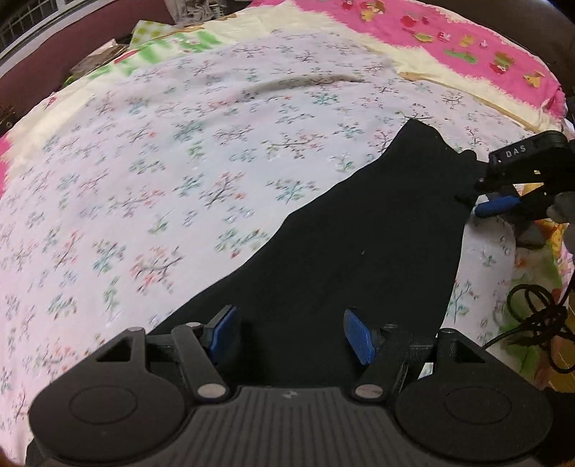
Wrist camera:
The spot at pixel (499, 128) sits 33.4 centimetres from the camera.
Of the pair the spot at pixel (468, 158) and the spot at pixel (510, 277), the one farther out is the spot at pixel (468, 158).
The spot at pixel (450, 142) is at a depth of 31.6 centimetres.
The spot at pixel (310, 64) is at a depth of 43.3 centimetres.
